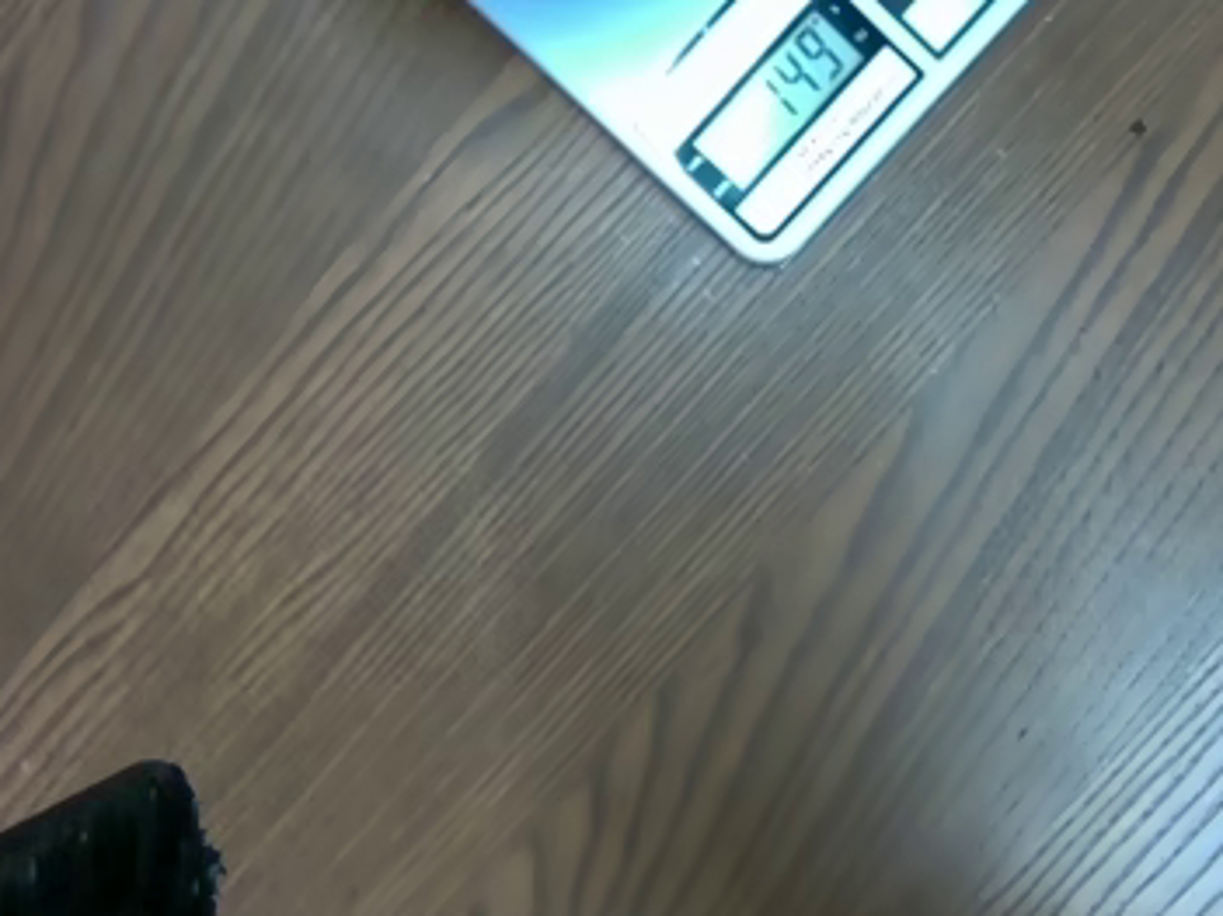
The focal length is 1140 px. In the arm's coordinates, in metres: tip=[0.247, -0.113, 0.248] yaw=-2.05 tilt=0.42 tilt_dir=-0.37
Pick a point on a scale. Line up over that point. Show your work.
Scale: at (761, 26)
Where the gripper would land: (795, 507)
Error right in the image ≈ -0.012 m
Error up in the image ≈ 0.142 m
Image right, in the arm's axes = (cos(yaw), sin(yaw)) = (cos(-2.05), sin(-2.05)) = (-0.461, -0.887)
Image up, in the arm's axes = (-sin(yaw), cos(yaw)) = (0.887, -0.461)
Move = error right × image right + error up × image up = -0.012 × (-0.461, -0.887) + 0.142 × (0.887, -0.461) = (0.131, -0.055) m
Target = tip + move = (0.247, -0.113) + (0.131, -0.055) = (0.378, -0.168) m
Distance to move = √(0.131² + (-0.055)²) = 0.142 m
Already lined up (within 0.02 m)? 0.142 ≥ 0.02, so no
